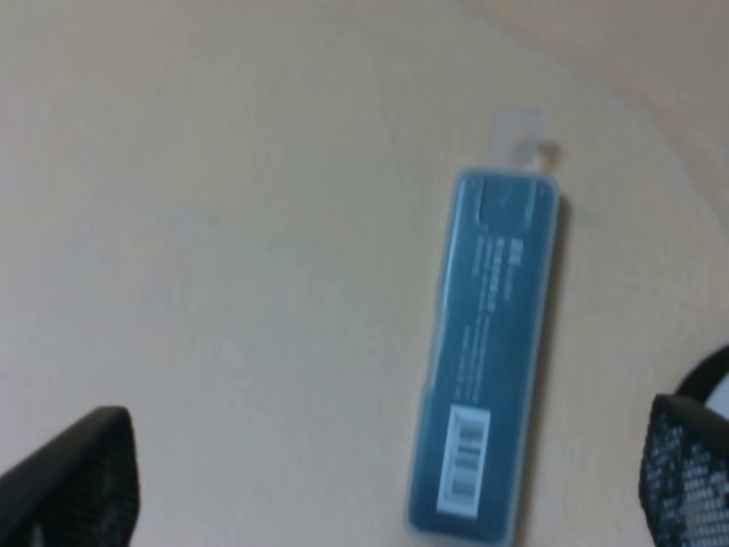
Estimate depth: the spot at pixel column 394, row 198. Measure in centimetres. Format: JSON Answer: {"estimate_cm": 23.7}
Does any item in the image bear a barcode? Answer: Yes, a barcode is printed on an item in the image.
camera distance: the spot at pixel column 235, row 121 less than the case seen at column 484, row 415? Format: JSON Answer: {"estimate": false}
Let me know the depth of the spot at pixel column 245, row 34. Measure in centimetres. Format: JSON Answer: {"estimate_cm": 25.2}
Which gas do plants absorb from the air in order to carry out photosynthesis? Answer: Plants absorb carbon dioxide from the air for photosynthesis.
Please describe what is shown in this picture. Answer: A slim blue package with printed text and a barcode lies on a pale surface, with dark, textured gripper fingers visible at the lower corners.
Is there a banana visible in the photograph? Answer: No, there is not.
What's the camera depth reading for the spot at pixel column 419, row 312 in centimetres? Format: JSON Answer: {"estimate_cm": 23.3}
